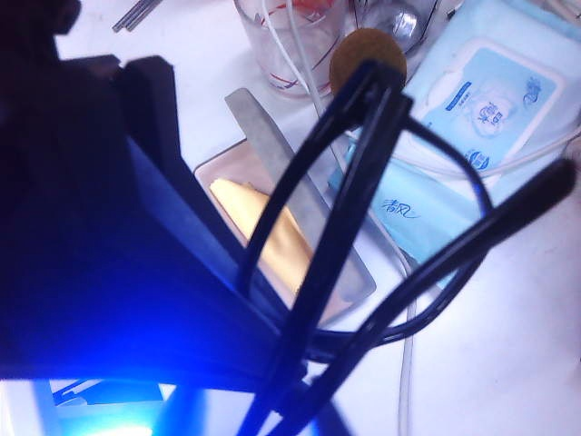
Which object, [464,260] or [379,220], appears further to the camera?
[379,220]

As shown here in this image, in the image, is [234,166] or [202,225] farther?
[234,166]

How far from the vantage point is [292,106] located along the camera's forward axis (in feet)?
1.190

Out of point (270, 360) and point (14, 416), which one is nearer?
point (270, 360)

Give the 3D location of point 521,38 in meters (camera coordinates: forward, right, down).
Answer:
(0.304, 0.165, -0.130)

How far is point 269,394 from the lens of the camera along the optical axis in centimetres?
9.1

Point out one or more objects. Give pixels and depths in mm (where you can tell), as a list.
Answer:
- yellow cloth [277, 230]
- glasses [366, 125]
- light blue packet [480, 99]: 292 mm

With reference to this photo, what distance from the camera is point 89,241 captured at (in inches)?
2.59

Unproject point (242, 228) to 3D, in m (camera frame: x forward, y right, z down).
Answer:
(0.321, -0.041, 0.009)

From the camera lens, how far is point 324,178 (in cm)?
33.9

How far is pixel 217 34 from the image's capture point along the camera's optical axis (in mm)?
399

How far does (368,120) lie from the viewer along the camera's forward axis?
0.070 meters

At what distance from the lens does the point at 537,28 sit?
30.4 centimetres

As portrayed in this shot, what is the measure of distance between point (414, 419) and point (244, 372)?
0.226 m

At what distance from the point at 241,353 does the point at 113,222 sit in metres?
0.043

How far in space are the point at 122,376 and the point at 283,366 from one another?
1.29 inches

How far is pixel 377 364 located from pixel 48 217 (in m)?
0.267

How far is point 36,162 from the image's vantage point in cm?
5.4
